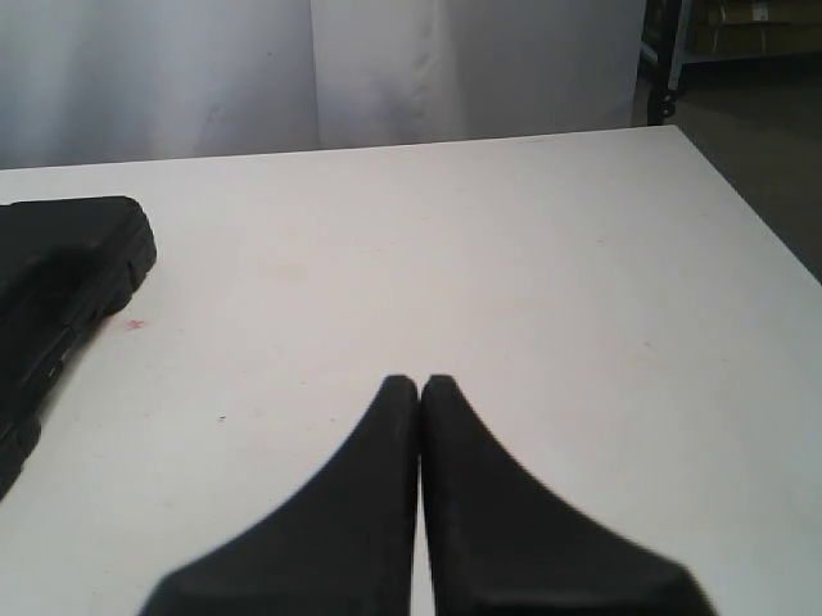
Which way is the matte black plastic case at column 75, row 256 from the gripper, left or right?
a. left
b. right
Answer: a
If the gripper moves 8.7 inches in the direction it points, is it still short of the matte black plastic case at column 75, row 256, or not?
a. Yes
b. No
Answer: a
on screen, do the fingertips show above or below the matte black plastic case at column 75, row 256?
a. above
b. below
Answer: b
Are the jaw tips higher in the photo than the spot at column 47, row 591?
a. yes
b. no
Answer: a
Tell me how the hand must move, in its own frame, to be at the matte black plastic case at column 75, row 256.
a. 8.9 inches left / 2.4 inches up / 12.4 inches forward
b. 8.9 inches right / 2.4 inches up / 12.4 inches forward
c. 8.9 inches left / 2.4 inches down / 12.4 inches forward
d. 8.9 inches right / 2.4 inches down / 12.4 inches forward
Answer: c
